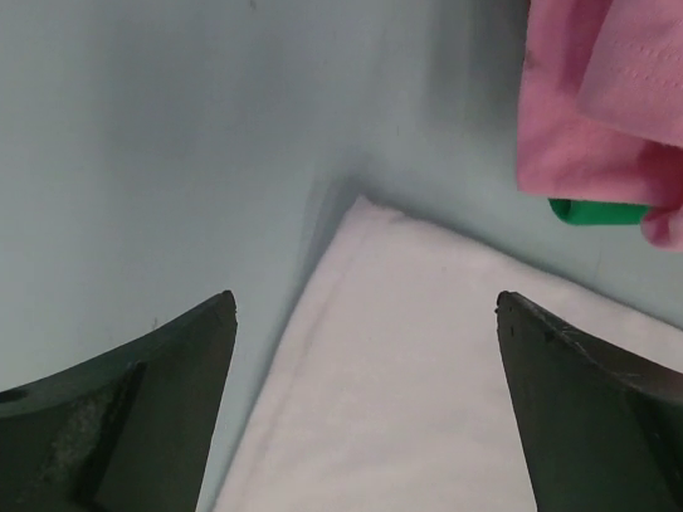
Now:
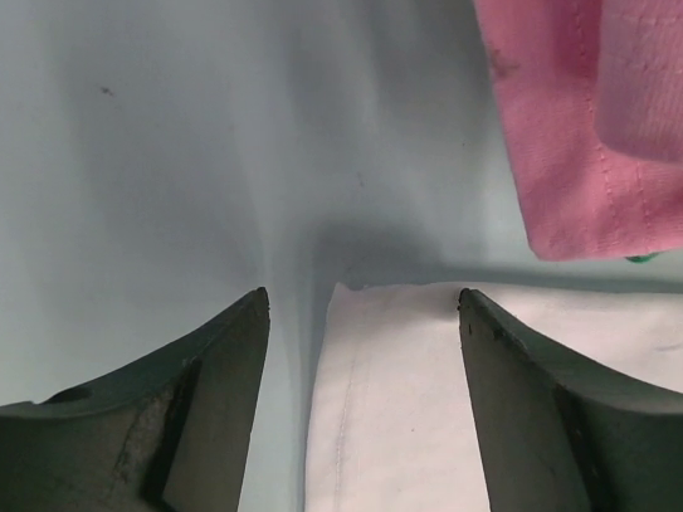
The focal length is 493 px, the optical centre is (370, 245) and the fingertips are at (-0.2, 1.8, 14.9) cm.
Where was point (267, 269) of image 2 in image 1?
[305, 184]
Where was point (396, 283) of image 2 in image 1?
[400, 210]
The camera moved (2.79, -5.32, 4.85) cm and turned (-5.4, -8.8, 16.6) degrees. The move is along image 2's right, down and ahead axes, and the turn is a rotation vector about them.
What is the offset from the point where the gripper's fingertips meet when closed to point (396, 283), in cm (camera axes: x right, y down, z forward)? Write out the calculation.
Match in image 1: (400, 210)
Lens distortion: small
Corrected for the turn = (400, 210) rotated by (5.4, 8.8, -16.6) degrees = (459, 144)
Disparity in y = 144 − 283 = -139 px
Pixels from centre = 144 − 245 = -101 px
Depth = (focal length × move down − pixels from centre × move ahead) ÷ disparity = (493 × (-5.32) − (-101) × 4.85) ÷ (-139) = (-2622.76 − (-489.85)) ÷ (-139) = -2132.91 ÷ (-139) = 15.3 cm
Right of the camera = (x − centre x) × depth ÷ focal length = (396 − 370) × 15.3 ÷ 493 = 0.8 cm
Down from the camera = (y − centre y) × depth ÷ focal length = (283 − 245) × 15.3 ÷ 493 = 1.2 cm
From the fingertips = (right, down, depth) − fingertips = (0.8, 1.2, 15.3) − (-0.2, 1.8, 14.9) = (1.0, -0.6, 0.4) cm
Would the fingertips close on that exact spot? maybe
